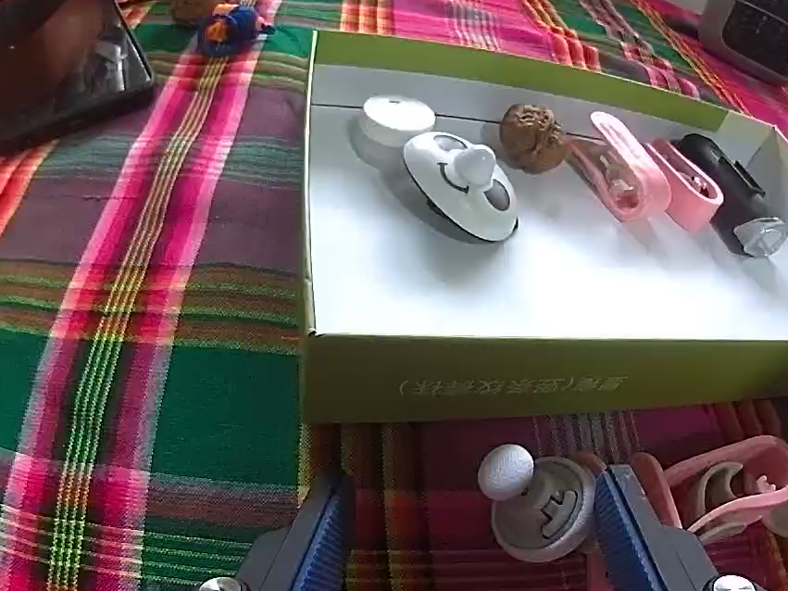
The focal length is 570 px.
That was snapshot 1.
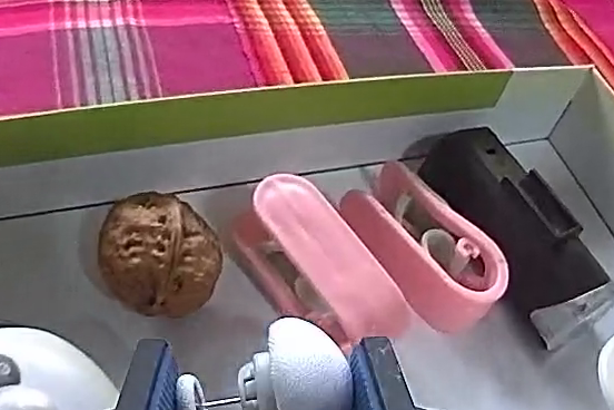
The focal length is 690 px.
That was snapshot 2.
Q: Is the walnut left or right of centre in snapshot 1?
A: Right
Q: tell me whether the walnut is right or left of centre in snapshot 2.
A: Left
